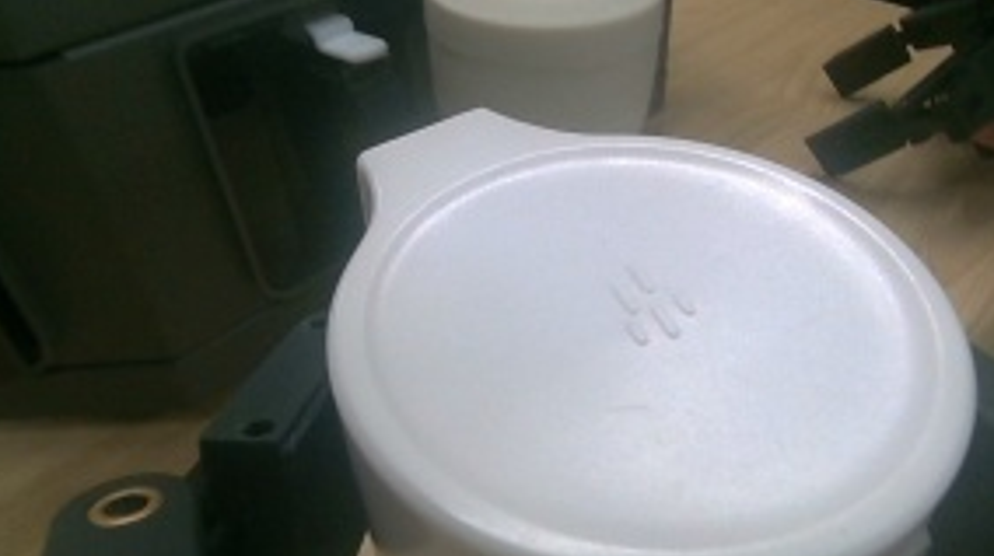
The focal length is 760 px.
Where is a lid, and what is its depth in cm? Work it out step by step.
Position in the image: (649, 365)
Opposite edges: (332, 312), (971, 419)
Size in pixels = √((971 − 332)² + (419 − 312)²) = 648 px
Real size ≈ 6.1 cm
Distance from the camera = focal length × real size / size in pixels = 760 × 6.1 / 648 = 7.2 cm
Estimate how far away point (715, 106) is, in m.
0.404
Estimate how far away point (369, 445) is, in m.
0.067
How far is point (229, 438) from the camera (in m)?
0.072
